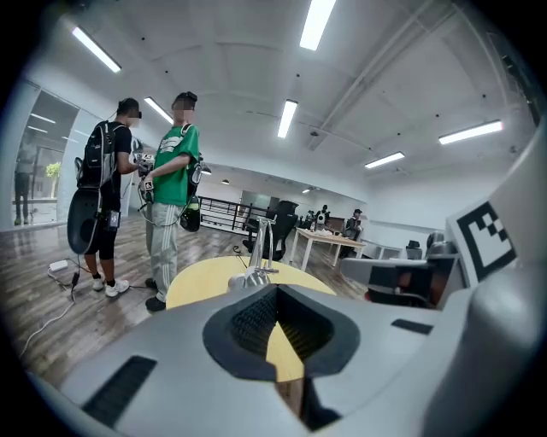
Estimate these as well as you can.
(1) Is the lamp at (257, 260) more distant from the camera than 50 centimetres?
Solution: no
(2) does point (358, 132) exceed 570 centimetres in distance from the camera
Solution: no
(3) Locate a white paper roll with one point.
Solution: can't see any white paper roll
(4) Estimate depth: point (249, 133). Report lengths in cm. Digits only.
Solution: 374
